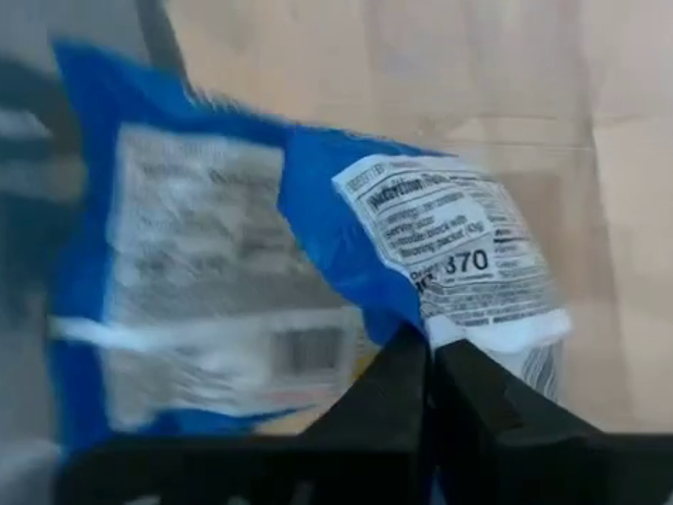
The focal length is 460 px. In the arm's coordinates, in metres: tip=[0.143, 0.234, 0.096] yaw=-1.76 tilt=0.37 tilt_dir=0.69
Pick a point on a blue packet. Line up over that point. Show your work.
Blue packet: at (401, 270)
Spot straight below the gripper: (474, 268)
Offset right in the image ≈ -0.005 m
Offset up in the image ≈ 0.016 m
Image right, in the arm's axes = (cos(yaw), sin(yaw)) = (cos(-1.76), sin(-1.76)) = (-0.188, -0.982)
Image up, in the arm's axes = (-sin(yaw), cos(yaw)) = (0.982, -0.188)
Move = offset right * image right + offset up * image up = -0.005 * (-0.188, -0.982) + 0.016 * (0.982, -0.188) = (0.017, 0.002) m
New position = tip + move = (0.143, 0.234) + (0.017, 0.002) = (0.160, 0.236) m
Distance to move = sqrt(0.017^2 + 0.002^2) = 0.017 m
Lined up before the move (within 0.02 m)? 0.017 < 0.02, so yes
